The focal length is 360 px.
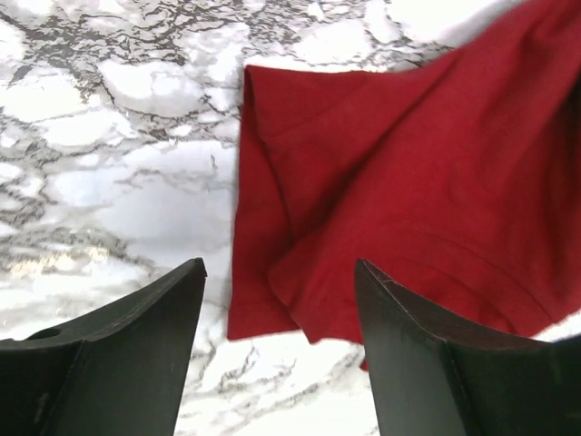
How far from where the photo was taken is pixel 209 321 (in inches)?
7.80

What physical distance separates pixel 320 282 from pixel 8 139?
152 mm

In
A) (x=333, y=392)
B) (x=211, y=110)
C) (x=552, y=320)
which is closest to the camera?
(x=211, y=110)

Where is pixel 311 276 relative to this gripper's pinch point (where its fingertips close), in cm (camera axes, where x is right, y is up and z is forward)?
(1.6, -0.9, 3.5)

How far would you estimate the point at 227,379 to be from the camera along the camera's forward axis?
215 mm

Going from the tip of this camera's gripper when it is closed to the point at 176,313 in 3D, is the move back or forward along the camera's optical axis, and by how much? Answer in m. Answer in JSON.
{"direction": "back", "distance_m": 0.036}

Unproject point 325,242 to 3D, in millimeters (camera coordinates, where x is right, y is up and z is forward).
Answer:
(17, -11, 182)

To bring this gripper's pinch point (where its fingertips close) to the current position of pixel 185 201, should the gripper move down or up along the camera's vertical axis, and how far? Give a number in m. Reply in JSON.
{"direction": "up", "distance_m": 0.029}

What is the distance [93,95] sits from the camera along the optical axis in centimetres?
14.6

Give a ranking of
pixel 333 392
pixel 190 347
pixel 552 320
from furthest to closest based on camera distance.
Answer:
1. pixel 333 392
2. pixel 552 320
3. pixel 190 347

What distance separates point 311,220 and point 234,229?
41 mm

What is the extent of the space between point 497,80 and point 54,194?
22.2 cm

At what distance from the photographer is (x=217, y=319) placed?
0.655 ft

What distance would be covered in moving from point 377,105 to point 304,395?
19.1cm

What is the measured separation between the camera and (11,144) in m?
0.142

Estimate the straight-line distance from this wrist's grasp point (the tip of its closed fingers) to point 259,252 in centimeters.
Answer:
4.4

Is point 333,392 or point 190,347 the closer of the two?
point 190,347

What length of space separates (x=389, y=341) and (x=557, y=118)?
18.5 centimetres

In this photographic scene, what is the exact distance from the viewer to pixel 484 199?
208 mm

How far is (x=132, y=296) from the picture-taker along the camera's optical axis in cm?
10.2

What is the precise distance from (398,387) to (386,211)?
11.6 centimetres

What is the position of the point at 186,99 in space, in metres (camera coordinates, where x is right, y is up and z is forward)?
(-0.048, 0.055, 0.159)

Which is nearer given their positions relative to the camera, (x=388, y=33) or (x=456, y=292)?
(x=388, y=33)

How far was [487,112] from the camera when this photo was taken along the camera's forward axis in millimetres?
190

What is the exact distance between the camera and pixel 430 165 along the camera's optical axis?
0.189 metres

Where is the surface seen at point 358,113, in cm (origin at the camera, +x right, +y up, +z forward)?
(3.2, 5.3, 17.2)

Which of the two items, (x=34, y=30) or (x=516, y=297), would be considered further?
(x=516, y=297)
